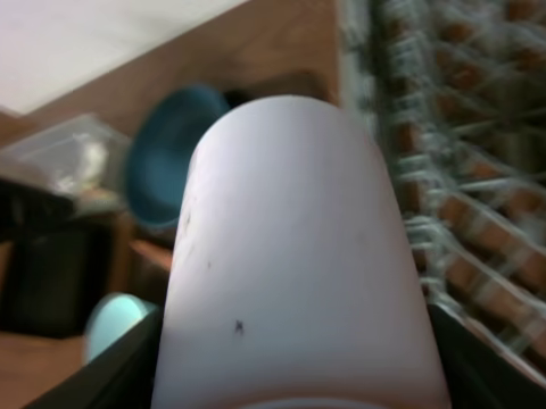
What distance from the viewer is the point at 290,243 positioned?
0.251 ft

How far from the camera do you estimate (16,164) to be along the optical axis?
0.735m

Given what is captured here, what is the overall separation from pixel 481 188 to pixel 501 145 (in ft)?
0.128

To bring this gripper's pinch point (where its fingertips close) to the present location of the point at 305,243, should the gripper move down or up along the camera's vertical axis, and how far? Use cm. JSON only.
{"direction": "up", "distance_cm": 2.6}

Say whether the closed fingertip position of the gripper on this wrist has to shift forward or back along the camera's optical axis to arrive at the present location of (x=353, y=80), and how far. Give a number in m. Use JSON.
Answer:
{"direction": "forward", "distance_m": 0.206}

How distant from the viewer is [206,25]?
0.620 meters

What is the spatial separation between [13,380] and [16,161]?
400 mm

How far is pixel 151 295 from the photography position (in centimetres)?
51.2

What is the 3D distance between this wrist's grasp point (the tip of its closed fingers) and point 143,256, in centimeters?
48.9

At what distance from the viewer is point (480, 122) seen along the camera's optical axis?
315 mm

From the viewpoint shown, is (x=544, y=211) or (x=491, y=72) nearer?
(x=544, y=211)

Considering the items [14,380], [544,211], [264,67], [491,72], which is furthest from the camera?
[14,380]

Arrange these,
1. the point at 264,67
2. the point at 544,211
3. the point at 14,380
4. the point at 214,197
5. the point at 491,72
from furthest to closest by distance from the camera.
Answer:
the point at 14,380
the point at 264,67
the point at 491,72
the point at 544,211
the point at 214,197

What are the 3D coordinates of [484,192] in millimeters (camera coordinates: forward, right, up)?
(300, 176, 10)

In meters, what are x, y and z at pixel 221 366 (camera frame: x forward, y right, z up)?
(0.065, -0.009, -0.028)

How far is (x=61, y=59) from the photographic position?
29.71 inches

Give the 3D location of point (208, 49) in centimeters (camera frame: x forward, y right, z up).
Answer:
(59.8, -10.3, 25.1)

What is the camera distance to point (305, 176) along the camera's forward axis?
8.9 centimetres

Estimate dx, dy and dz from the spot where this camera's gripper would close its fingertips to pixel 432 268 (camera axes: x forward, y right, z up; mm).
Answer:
(215, 133, -21)

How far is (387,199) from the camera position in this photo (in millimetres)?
97

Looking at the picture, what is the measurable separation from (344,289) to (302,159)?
0.117 feet

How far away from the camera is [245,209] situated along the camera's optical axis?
3.35 inches

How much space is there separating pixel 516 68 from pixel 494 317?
8.37 inches

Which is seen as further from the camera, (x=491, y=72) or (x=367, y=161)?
(x=491, y=72)

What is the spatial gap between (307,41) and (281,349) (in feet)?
1.578

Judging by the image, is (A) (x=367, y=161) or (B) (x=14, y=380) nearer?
(A) (x=367, y=161)

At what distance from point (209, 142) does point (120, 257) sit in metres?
0.529
